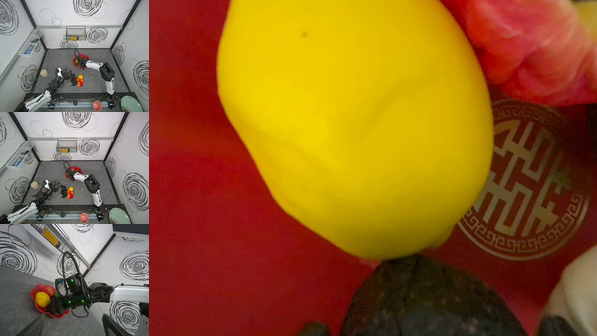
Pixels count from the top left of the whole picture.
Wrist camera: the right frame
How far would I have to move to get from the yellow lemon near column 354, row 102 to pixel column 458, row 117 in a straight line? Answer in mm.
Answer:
25
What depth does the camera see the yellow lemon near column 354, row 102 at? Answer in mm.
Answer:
82
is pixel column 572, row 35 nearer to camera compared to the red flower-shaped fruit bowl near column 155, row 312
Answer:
Yes
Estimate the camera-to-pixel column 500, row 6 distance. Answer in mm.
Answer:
76
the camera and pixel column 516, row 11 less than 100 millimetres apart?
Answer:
Yes
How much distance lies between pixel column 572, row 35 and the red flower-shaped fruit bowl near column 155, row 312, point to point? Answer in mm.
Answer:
120
